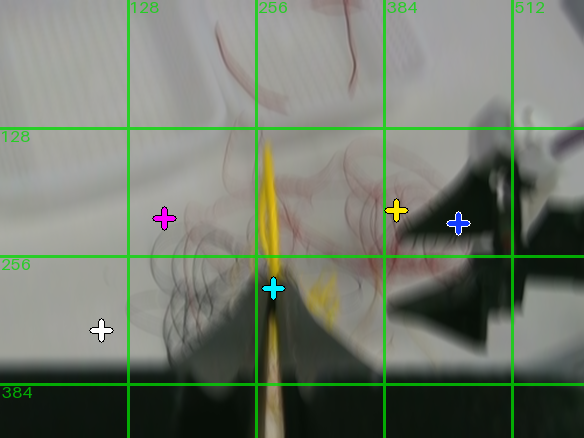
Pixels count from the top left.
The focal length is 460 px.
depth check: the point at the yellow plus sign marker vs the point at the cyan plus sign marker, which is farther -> the point at the yellow plus sign marker
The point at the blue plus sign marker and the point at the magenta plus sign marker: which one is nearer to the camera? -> the point at the blue plus sign marker
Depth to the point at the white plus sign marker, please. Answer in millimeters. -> 500 mm
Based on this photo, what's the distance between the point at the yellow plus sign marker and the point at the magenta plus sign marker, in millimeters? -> 301 mm
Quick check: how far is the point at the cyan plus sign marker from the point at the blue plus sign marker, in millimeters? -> 302 mm
